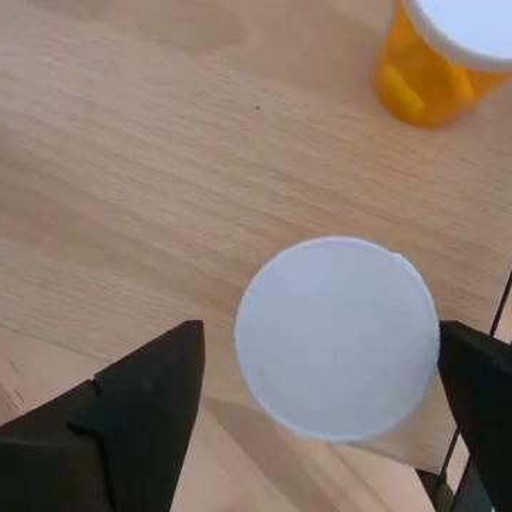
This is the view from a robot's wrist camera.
Suppose I rotate this shot 90° clockwise to make it portrait. Will the translucent orange white-capped bottle at 461,41 sit lower or higher in the frame than the white cap at 337,333?
Lower

Sweeping your eyes across this photo in one direction, from which side, right or left, should you start so that the white cap at 337,333 is seen before the translucent orange white-capped bottle at 461,41?
Left

